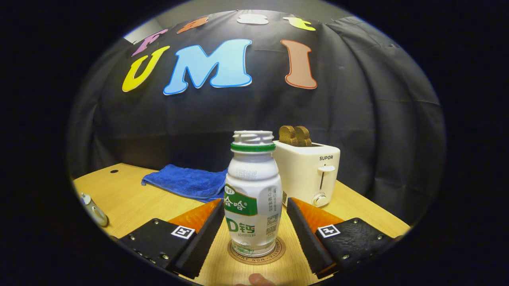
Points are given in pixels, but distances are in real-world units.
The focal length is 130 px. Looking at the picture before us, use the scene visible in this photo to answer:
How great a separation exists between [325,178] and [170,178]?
0.442m

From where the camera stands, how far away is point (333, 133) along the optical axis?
0.448 m

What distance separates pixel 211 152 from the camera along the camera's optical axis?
44.4 cm

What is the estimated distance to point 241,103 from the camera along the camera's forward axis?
41.1cm

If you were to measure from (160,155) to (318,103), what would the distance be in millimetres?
711

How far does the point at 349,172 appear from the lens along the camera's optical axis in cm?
43.4

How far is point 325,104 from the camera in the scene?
1.424ft

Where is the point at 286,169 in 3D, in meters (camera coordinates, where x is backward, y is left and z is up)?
(-0.260, -0.067, -0.058)

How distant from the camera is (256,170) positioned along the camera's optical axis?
0.093 meters

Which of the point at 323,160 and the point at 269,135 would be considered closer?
the point at 269,135

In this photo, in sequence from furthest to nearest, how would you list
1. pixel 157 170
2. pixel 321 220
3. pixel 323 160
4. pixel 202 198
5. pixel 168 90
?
pixel 157 170
pixel 168 90
pixel 202 198
pixel 323 160
pixel 321 220

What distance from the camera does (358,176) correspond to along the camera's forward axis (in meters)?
0.413

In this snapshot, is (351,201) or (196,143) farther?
(196,143)

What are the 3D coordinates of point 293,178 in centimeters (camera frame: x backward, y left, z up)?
(-23.6, -7.7, -7.4)

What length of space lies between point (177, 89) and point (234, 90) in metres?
0.232

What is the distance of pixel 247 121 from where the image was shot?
1.391 ft

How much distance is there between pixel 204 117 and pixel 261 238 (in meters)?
0.427

